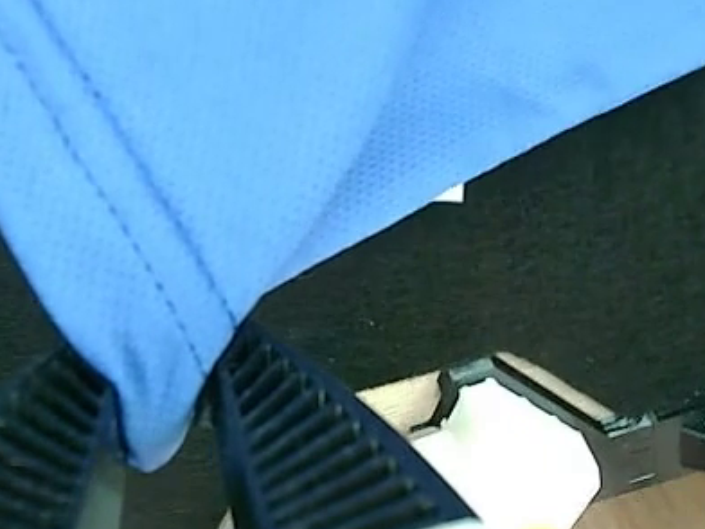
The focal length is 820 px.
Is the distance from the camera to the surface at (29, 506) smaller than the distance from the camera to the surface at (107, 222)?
Yep.
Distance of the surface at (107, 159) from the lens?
11.5 cm.
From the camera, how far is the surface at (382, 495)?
9.4 cm.
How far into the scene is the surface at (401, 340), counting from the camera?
25.7 cm.
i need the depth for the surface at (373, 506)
9.3 cm.
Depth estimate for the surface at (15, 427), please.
9.6 cm.
